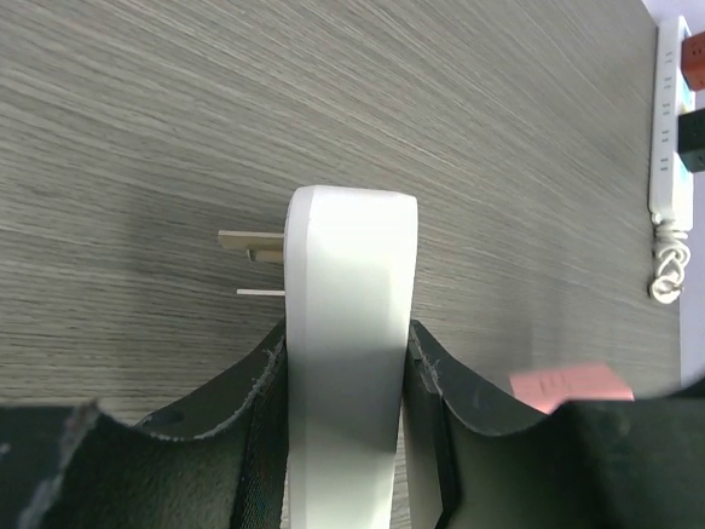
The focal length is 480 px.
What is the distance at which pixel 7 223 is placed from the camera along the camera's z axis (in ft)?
0.502

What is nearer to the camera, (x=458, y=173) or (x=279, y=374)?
(x=279, y=374)

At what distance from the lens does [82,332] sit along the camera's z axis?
16.5 centimetres

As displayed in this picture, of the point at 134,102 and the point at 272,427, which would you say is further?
the point at 134,102

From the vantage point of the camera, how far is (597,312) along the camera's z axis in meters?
0.462

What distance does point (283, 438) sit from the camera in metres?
0.117

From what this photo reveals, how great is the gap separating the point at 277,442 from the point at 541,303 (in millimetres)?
328

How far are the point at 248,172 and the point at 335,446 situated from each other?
0.132 metres

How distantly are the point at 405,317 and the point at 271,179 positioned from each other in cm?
12.5

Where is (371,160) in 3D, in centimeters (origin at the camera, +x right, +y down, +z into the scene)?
(1.1, -5.8, 26.5)

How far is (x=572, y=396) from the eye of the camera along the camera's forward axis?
0.861ft

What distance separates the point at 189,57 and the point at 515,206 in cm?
26.2

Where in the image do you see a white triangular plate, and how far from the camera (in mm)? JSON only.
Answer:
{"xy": [346, 329], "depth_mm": 116}

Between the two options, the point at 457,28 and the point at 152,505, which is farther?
the point at 457,28

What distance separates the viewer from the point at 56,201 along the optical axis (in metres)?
0.162

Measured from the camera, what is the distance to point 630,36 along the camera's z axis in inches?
22.99

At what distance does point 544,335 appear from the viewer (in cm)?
38.7

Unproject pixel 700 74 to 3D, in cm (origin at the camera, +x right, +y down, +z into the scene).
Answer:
(46.0, -25.1, 61.5)
